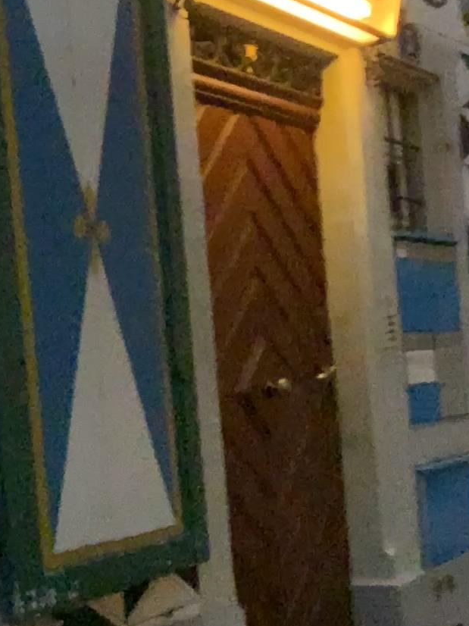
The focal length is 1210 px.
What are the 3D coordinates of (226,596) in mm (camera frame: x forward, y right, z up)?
(3681, -25, -866)

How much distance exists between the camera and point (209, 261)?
4.05 meters

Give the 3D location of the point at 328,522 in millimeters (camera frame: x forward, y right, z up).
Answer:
(4656, 364, -812)

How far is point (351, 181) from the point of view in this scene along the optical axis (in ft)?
15.9

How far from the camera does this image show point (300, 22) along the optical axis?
14.6 feet

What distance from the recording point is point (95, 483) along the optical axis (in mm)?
3119

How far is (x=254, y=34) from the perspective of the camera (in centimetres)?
444

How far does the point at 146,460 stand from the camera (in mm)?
3315

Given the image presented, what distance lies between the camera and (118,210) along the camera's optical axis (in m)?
3.29

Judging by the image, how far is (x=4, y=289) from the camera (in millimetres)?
2959

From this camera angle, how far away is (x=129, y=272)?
10.9 ft
